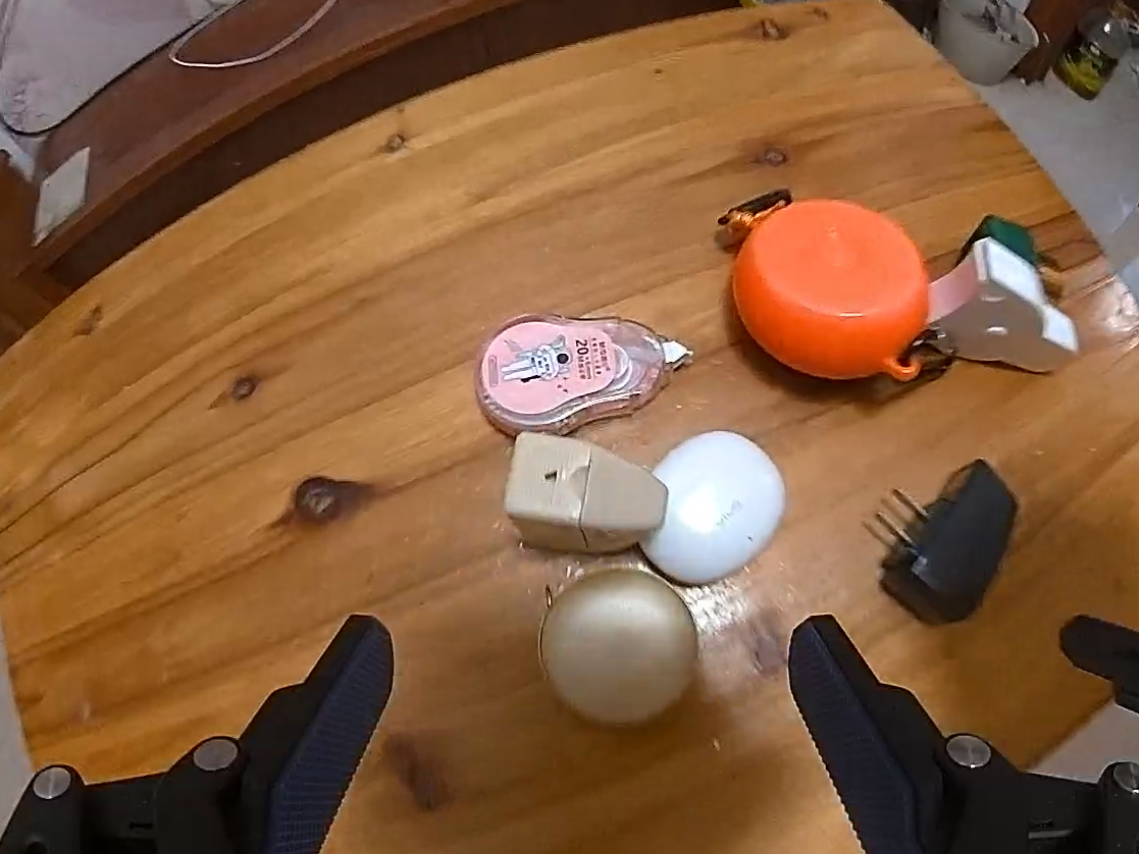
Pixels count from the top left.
Scanning this image right to left, as in Arabic, would you reach the orange round case at column 829, row 282 after or before the centre?
before
To move the orange round case at column 829, row 282 off the picture by the shortest route, should it be slid right or left?
right
